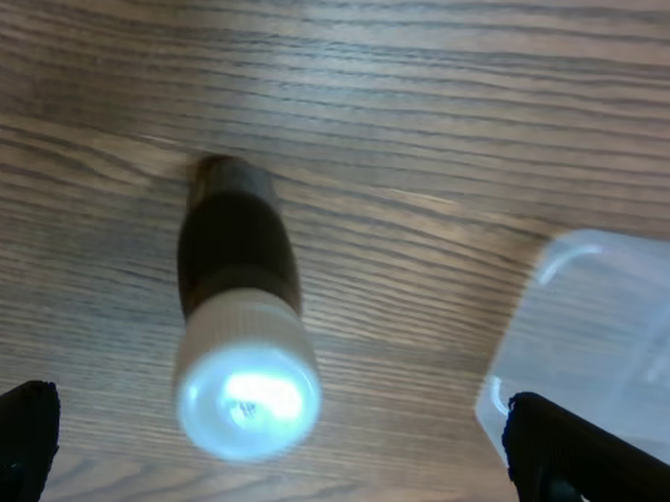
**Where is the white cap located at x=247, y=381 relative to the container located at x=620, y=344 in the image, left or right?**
Left.

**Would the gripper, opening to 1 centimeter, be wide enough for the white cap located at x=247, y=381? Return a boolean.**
False

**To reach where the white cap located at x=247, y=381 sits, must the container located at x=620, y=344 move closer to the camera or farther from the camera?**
Closer.

